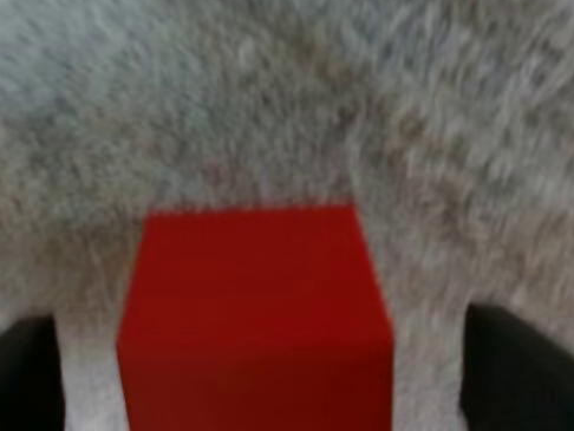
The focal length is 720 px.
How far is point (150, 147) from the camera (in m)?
0.126
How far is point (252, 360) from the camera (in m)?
0.097
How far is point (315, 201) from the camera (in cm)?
13.3
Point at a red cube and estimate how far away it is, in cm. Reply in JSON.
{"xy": [253, 326], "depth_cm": 10.0}
